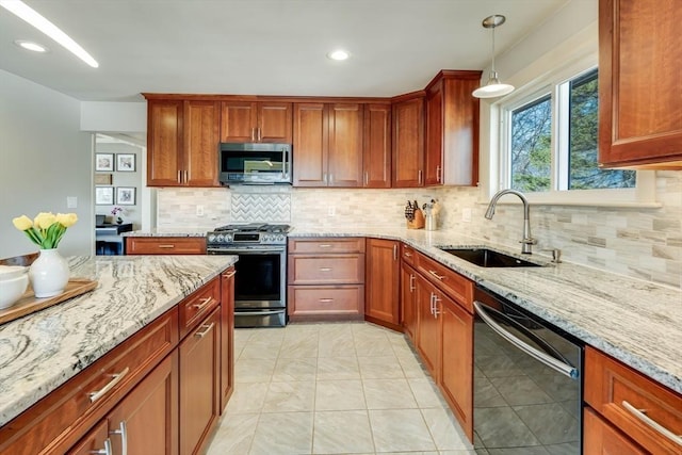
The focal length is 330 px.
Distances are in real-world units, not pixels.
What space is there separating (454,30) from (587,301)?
1846 mm

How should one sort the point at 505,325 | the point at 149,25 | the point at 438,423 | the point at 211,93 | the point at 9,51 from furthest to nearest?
1. the point at 211,93
2. the point at 9,51
3. the point at 149,25
4. the point at 438,423
5. the point at 505,325

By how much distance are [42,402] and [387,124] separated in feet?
11.0

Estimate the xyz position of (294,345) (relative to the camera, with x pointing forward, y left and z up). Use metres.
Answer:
(2.71, 0.38, -0.96)

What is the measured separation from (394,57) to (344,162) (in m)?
1.18

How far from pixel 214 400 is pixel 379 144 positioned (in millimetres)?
2724

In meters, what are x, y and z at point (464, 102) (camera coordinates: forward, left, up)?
(2.80, -1.03, 1.05)

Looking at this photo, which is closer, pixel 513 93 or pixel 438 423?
pixel 438 423

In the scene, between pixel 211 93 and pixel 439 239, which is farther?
pixel 211 93

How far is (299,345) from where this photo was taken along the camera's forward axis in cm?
271

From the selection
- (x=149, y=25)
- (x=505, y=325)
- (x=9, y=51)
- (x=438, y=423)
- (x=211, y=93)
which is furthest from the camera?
(x=211, y=93)

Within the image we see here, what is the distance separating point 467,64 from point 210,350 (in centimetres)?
268

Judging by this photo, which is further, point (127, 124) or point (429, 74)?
point (127, 124)

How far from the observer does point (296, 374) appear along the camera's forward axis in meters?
2.25

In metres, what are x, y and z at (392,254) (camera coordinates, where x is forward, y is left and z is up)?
(2.95, -0.46, -0.24)

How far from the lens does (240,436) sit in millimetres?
1667

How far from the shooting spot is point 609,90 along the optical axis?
1.07 m

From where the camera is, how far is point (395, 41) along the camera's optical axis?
7.48ft

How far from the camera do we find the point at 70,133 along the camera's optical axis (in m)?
3.61

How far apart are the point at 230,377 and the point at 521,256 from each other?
1.76 m

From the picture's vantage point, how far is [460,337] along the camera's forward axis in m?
1.61

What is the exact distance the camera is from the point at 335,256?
3.15m

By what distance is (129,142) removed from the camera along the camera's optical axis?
16.6 ft
